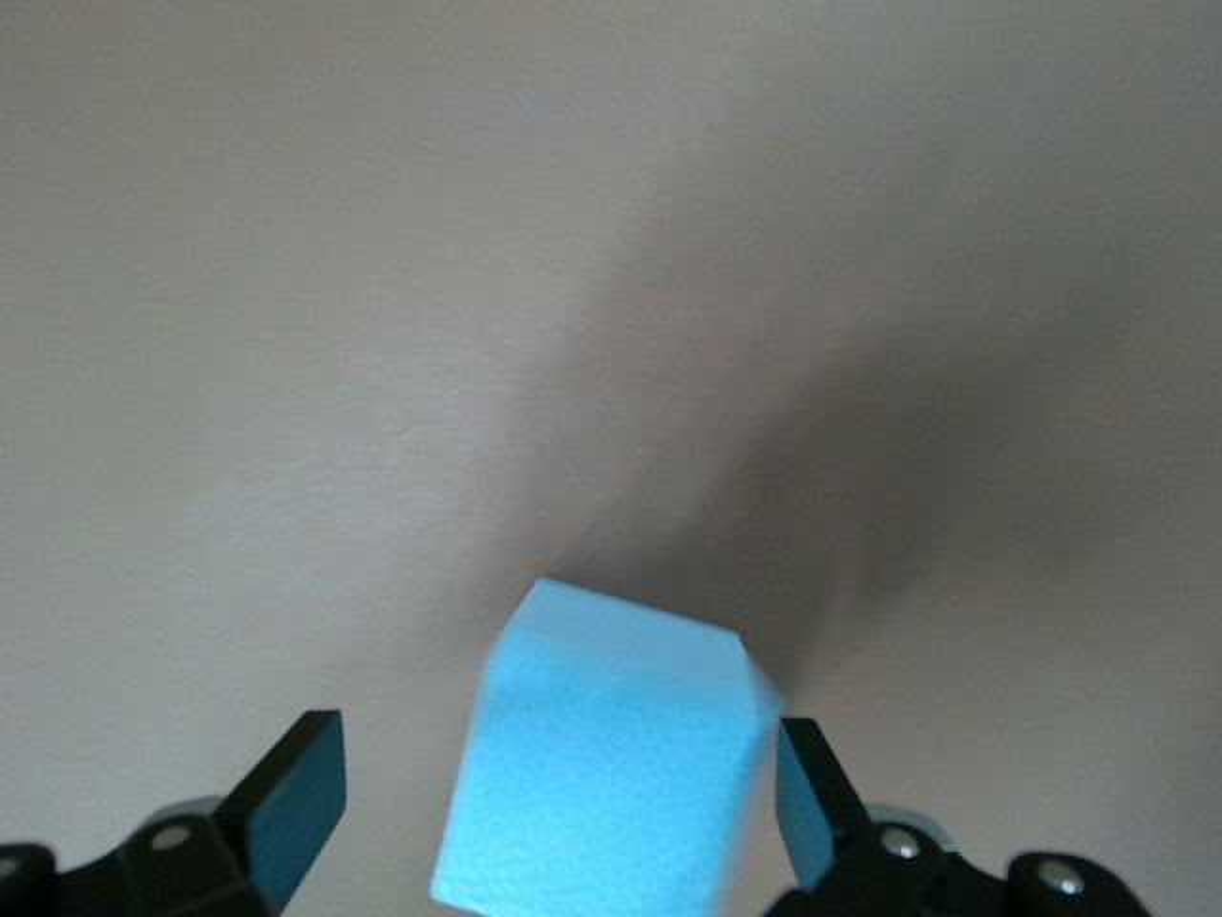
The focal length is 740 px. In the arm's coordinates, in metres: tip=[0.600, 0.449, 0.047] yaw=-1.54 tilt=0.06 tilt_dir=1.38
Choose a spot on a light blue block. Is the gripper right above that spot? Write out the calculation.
Light blue block: pixel (625, 721)
Spot straight below the gripper: (567, 730)
Gap right in the picture ≈ 0.014 m
Gap up in the picture ≈ 0.008 m
Picture right, in the arm's axes = (cos(yaw), sin(yaw)) = (cos(-1.54), sin(-1.54)) = (0.031, -1.000)
Picture up, in the arm's axes = (-sin(yaw), cos(yaw)) = (1.000, 0.031)
Move = gap right * picture right + gap up * picture up = 0.014 * (0.031, -1.000) + 0.008 * (1.000, 0.031) = (0.008, -0.014) m
New position = tip + move = (0.600, 0.449) + (0.008, -0.014) = (0.608, 0.435) m
Length of the move = sqrt(0.008^2 + (-0.014)^2) = 0.016 m
Lined up (within 0.02 m)? 0.016 < 0.02, so yes
